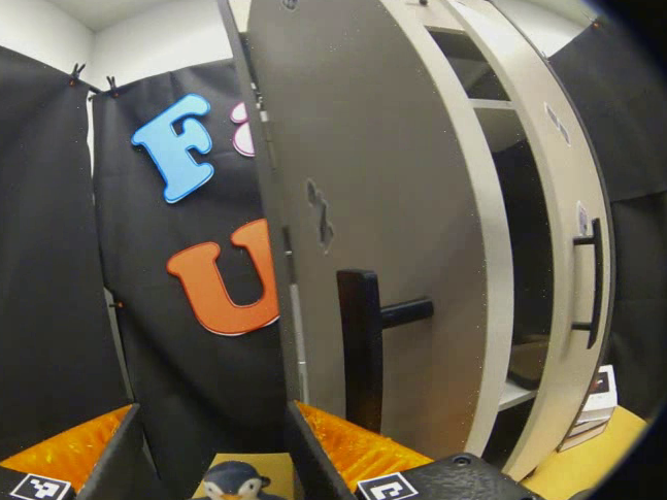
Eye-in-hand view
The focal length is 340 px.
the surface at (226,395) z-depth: 0.832 m
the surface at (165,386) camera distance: 0.801 m
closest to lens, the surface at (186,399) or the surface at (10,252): the surface at (10,252)
